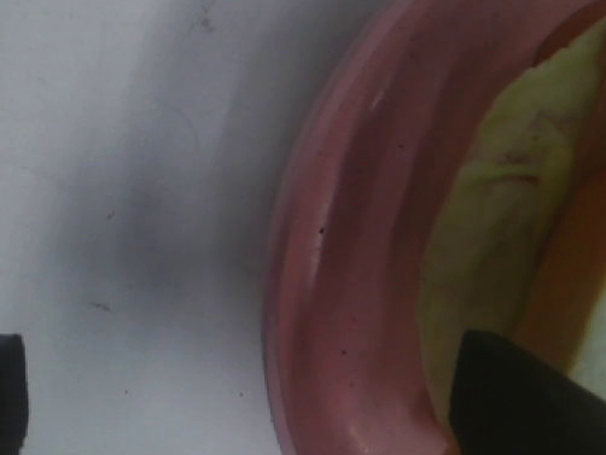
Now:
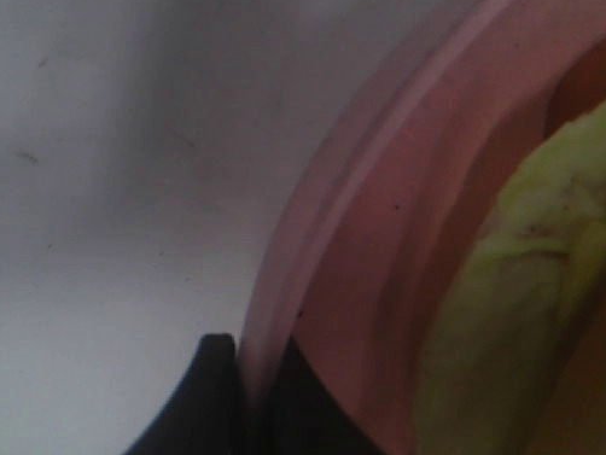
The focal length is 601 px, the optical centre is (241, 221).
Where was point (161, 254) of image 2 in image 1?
[243, 394]
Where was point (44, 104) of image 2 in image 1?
[114, 256]
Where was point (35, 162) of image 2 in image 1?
[110, 311]
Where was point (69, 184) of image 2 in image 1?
[144, 330]
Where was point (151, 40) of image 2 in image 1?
[217, 184]
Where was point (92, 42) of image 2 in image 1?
[157, 194]
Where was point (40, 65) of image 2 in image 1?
[109, 221]
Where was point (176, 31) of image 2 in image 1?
[242, 173]
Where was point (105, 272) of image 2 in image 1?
[186, 415]
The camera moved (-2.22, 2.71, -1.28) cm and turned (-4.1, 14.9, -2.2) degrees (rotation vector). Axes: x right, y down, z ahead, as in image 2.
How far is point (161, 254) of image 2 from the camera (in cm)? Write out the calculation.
Match in image 1: (243, 394)
Lens distortion: small
Without the rotation = (243, 394) rotated by (4.1, -14.9, 2.2) degrees = (79, 350)
Shift in y = 350 − 254 = 96 px
Pixels from centre = 350 − 221 = 129 px
Depth = (focal length × move down − pixels from centre × move ahead) ÷ shift = (601 × 2.71 − 129 × (-1.28)) ÷ 96 = (1628.71 − (-165.12)) ÷ 96 = 1793.83 ÷ 96 = 18.7 cm
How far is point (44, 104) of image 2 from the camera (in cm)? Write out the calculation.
Match in image 1: (114, 256)
Lens distortion: small
Without the rotation = (114, 256) rotated by (4.1, -14.9, 2.2) degrees = (-63, 205)
Shift in x = -63 − 44 = -107 px
Pixels from centre = -63 − 241 = -304 px
Depth = (focal length × move right − pixels from centre × move ahead) ÷ shift = (601 × (-2.22) − (-304) × (-1.28)) ÷ (-107) = (-1334.22 − 389.12) ÷ (-107) = -1723.34 ÷ (-107) = 16.1 cm
